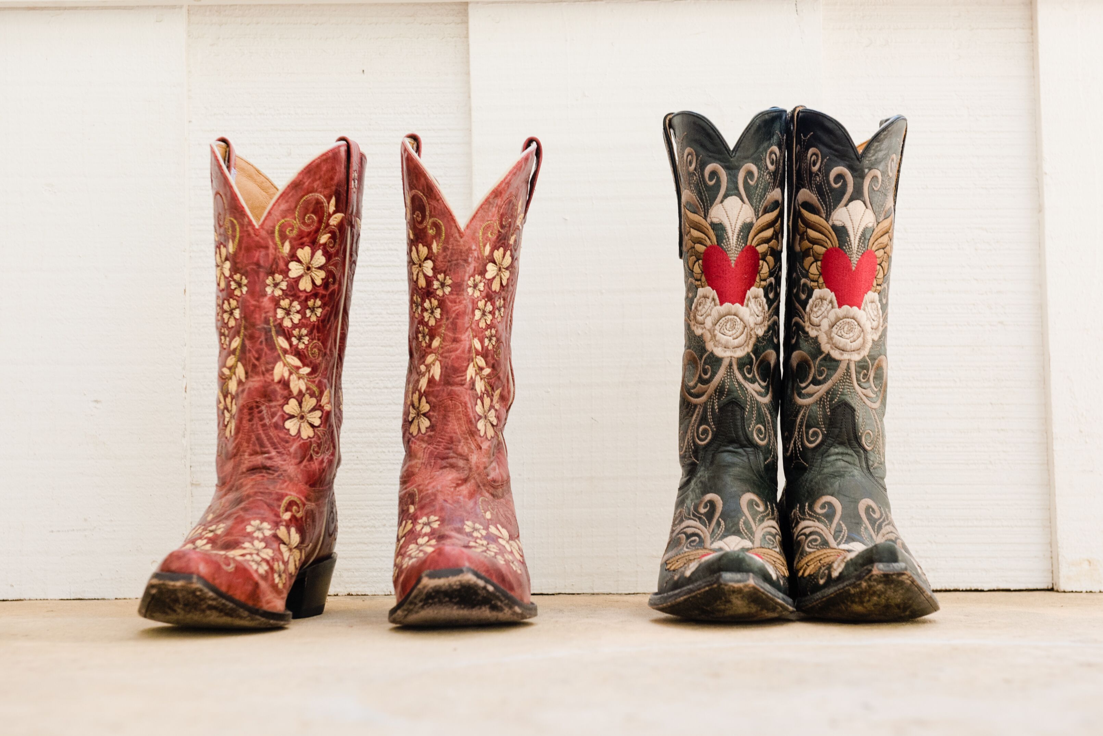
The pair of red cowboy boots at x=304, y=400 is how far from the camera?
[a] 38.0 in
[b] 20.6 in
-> [a] 38.0 in
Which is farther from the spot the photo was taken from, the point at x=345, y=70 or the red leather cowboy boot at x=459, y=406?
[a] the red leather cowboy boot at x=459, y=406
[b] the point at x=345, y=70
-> [b] the point at x=345, y=70
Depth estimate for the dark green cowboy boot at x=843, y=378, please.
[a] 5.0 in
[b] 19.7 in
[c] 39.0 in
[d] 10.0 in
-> [c] 39.0 in
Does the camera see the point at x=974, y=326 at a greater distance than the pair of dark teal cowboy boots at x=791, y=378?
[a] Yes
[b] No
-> [a] Yes
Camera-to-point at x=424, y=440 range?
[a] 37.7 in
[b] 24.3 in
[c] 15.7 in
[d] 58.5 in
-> [a] 37.7 in
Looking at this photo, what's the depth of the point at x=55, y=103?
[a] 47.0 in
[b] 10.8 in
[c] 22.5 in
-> [a] 47.0 in
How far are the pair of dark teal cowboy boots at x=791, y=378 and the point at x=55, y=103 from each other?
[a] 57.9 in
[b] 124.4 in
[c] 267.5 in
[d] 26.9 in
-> [d] 26.9 in
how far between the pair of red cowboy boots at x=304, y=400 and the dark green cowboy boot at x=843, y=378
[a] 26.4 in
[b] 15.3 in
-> [b] 15.3 in
